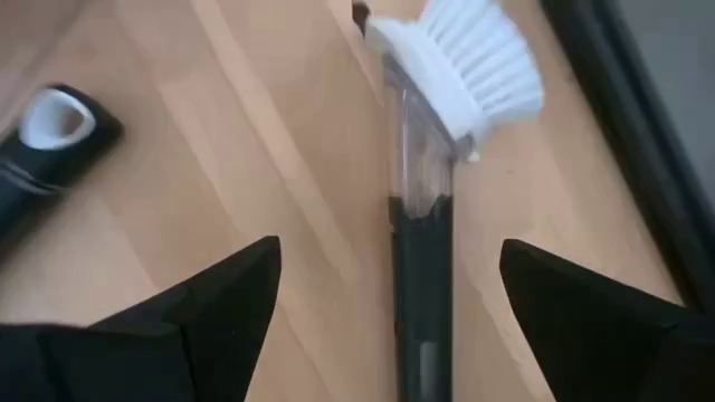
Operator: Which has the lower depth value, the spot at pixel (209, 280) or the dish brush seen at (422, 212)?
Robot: Pretty sure it's the spot at pixel (209, 280).
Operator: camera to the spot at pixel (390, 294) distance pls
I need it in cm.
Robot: It's 19.1cm away.
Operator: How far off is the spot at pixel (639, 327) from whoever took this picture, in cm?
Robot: Its depth is about 6.0cm.
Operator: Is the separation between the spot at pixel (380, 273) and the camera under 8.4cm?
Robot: no
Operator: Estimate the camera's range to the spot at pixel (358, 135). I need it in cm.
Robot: Roughly 18.5cm from the viewpoint.
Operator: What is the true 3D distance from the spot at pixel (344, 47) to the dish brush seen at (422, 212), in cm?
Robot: Around 9.2cm, point to point.
